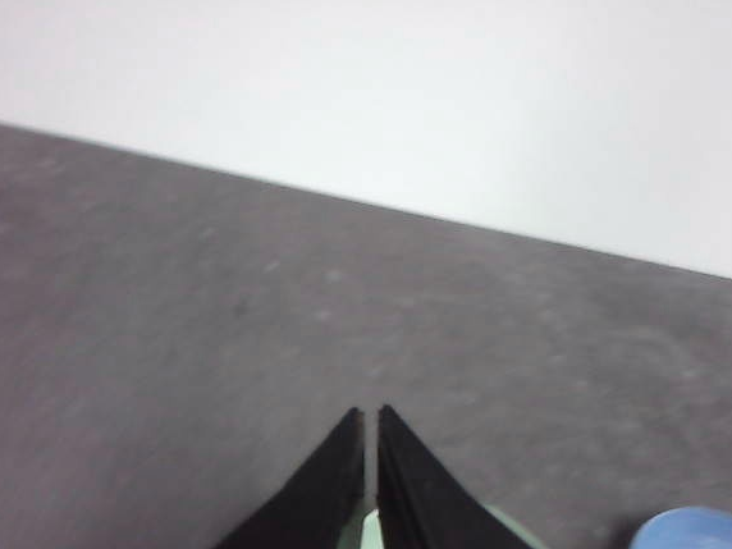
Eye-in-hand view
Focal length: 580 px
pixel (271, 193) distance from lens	0.717 m
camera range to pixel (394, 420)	0.114 m
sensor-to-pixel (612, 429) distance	0.521 m
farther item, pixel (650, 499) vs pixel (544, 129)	pixel (544, 129)
